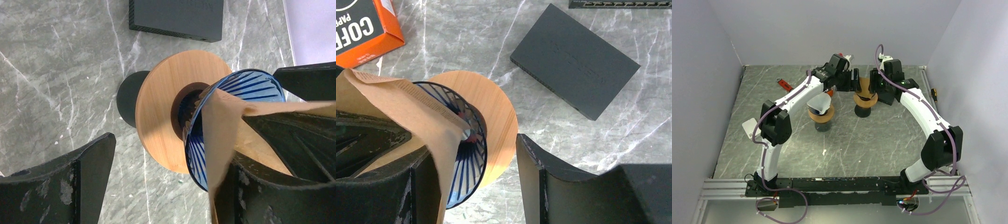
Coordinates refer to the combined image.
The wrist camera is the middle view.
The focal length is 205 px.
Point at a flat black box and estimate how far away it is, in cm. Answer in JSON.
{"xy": [574, 61], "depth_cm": 29.8}
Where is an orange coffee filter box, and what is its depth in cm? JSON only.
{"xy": [349, 28], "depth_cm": 31.7}
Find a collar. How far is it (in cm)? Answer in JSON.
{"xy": [499, 113], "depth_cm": 19.7}
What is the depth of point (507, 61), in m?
0.337
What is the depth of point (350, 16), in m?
0.314
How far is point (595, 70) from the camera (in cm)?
29.4
